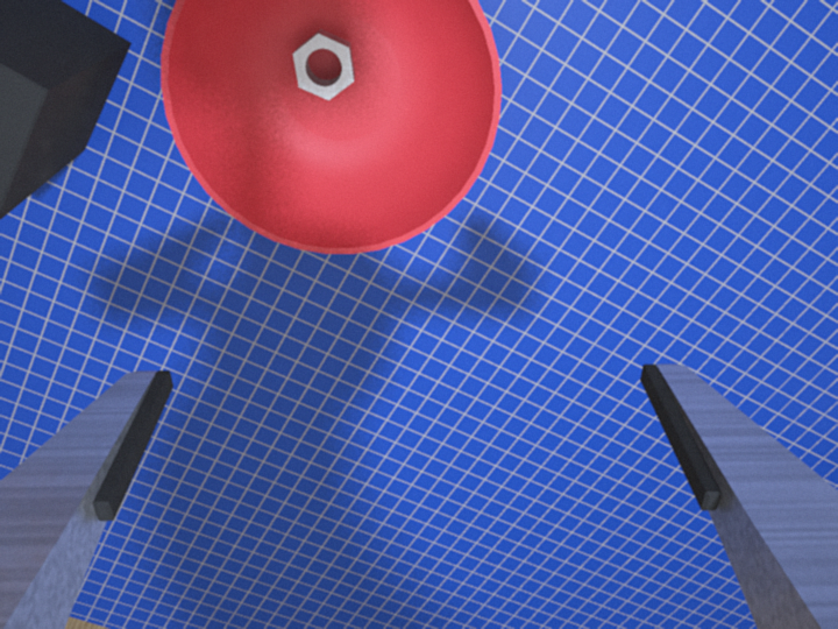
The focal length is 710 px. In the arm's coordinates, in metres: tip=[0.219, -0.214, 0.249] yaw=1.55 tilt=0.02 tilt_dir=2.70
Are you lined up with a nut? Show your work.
Nut: at (311, 78)
Where the gripper would land: (399, 83)
Error right in the picture ≈ -0.041 m
Error up in the picture ≈ 0.005 m
Picture right, in the arm's axes = (cos(yaw), sin(yaw)) = (cos(1.55), sin(1.55)) = (0.021, 1.000)
Picture up, in the arm's axes = (-sin(yaw), cos(yaw)) = (-1.000, 0.021)
Move = error right × picture right + error up × picture up = -0.041 × (0.021, 1.000) + 0.005 × (-1.000, 0.021) = (-0.006, -0.041) m
Goal = tip + move = (0.219, -0.214) + (-0.006, -0.041) = (0.213, -0.255) m
Distance to move = √((-0.006)² + (-0.041)²) = 0.041 m
Lined up (within 0.02 m)? 0.041 ≥ 0.02, so no
